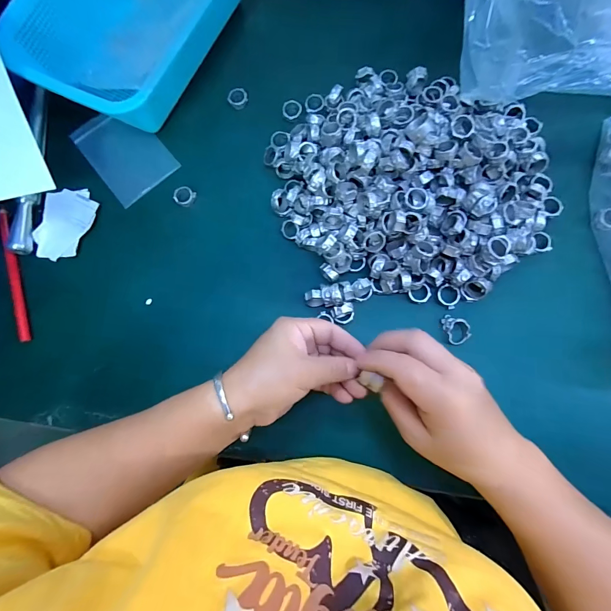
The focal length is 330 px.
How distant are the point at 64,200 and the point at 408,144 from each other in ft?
1.231

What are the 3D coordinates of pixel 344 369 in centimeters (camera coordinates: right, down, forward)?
(3.1, 5.1, 26.5)

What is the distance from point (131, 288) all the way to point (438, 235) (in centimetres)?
32.7

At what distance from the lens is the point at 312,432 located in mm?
328

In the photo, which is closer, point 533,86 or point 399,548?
point 399,548

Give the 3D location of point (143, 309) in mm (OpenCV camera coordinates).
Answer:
(-175, 4, 358)

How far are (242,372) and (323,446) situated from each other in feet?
0.442

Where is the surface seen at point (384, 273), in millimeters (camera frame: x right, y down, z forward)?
(77, -31, 322)

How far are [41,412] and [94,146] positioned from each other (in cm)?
30.5

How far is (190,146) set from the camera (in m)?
0.388

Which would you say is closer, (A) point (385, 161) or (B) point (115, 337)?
(A) point (385, 161)

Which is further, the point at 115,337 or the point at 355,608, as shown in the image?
the point at 115,337

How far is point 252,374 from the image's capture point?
24.6 centimetres

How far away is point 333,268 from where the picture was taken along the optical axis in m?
0.330

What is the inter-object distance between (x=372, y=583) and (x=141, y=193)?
0.406 metres

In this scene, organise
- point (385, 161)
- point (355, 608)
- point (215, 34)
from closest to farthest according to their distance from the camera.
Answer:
1. point (355, 608)
2. point (385, 161)
3. point (215, 34)

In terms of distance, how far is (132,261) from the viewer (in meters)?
0.370

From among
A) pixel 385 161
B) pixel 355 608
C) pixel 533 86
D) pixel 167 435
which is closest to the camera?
pixel 355 608

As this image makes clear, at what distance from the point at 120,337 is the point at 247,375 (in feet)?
0.634

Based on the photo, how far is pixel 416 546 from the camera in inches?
7.79

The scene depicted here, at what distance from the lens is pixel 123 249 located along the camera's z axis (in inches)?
14.64

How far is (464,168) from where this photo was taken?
318 millimetres

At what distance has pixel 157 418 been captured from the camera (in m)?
0.245
